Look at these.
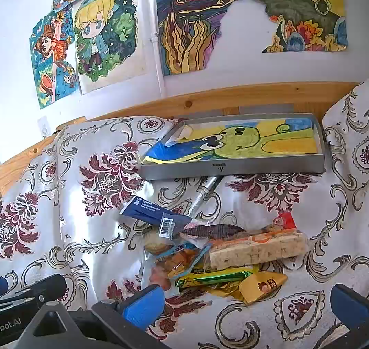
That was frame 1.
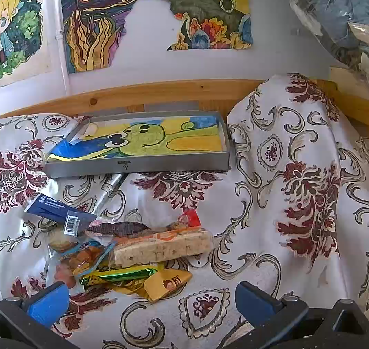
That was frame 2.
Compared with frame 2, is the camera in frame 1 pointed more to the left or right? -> left
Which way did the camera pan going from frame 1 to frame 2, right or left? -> right
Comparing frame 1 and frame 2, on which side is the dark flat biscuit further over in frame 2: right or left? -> left
